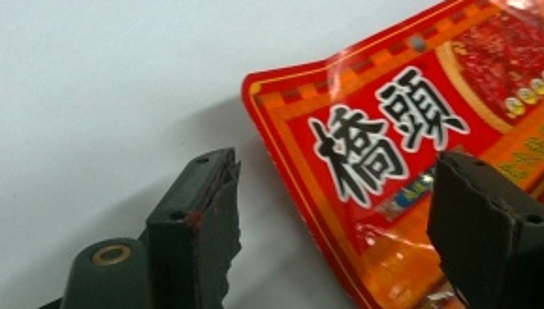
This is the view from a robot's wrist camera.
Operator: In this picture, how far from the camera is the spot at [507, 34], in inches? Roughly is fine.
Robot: 7 in
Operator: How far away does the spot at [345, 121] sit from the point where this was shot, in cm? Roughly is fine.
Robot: 14 cm
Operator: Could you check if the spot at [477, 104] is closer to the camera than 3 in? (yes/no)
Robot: No
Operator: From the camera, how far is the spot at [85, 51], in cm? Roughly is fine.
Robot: 14 cm
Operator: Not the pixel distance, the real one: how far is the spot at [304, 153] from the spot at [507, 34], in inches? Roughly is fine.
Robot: 5 in
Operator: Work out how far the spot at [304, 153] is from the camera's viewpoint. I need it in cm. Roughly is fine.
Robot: 13 cm
